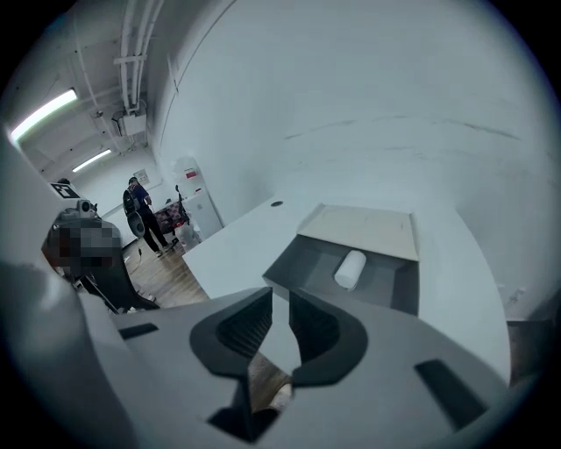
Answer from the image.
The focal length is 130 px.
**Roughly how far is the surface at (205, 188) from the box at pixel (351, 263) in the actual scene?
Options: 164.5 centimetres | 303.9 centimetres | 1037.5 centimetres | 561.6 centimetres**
164.5 centimetres

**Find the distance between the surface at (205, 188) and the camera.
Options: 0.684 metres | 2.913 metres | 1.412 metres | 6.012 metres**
1.412 metres

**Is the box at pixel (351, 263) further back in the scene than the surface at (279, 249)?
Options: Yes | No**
No

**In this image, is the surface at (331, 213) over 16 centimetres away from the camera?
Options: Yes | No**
Yes

